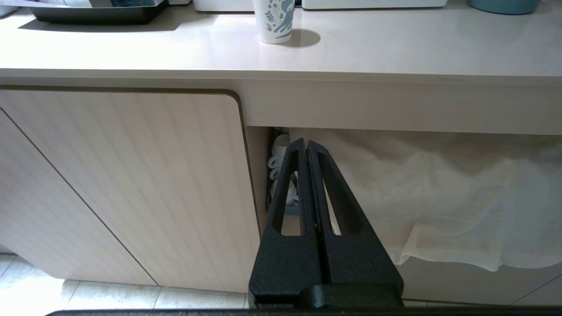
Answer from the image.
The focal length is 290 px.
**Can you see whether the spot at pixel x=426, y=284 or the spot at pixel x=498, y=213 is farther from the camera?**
spot at pixel x=426, y=284

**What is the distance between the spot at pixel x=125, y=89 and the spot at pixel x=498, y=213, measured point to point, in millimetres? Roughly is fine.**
844

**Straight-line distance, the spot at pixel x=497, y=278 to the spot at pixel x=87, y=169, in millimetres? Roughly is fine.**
1103

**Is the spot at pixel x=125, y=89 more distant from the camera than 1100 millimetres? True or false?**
false

